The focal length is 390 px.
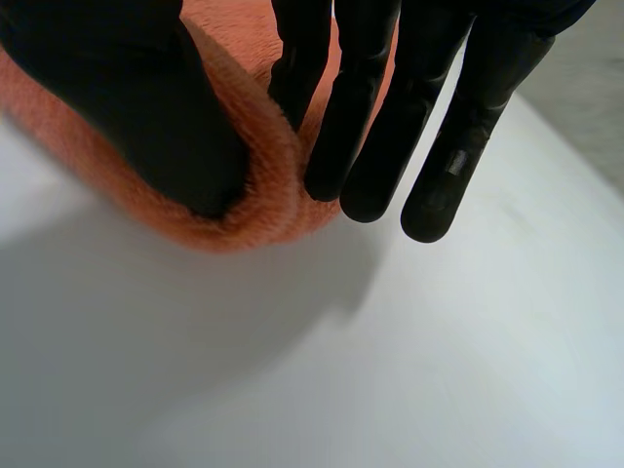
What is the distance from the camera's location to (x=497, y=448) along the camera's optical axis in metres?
0.147

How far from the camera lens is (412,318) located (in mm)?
162

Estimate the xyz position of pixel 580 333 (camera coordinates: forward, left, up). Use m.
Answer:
(0.226, -0.162, -0.061)

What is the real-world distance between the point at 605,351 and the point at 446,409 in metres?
0.154

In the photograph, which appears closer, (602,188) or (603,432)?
(603,432)

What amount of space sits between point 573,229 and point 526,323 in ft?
0.543

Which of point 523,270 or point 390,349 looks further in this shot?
point 523,270

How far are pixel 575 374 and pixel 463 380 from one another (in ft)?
0.291

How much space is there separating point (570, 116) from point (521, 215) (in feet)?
1.325

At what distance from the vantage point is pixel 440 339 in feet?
0.537

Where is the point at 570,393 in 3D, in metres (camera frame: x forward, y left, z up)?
(0.189, -0.130, -0.081)

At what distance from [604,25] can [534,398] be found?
56.3cm

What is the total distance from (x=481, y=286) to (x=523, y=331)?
0.103ft

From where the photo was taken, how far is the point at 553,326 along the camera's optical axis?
0.216 metres

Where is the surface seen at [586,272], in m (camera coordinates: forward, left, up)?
(0.282, -0.206, -0.031)

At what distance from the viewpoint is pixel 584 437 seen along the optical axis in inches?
6.92

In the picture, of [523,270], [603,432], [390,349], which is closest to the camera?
[390,349]

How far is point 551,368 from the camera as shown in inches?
7.57

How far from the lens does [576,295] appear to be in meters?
0.253

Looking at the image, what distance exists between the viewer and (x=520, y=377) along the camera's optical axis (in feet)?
0.577

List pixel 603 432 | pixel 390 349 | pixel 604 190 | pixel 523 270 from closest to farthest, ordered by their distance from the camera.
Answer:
1. pixel 390 349
2. pixel 603 432
3. pixel 523 270
4. pixel 604 190

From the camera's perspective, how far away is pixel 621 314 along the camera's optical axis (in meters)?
0.271

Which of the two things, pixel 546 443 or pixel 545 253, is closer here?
pixel 546 443
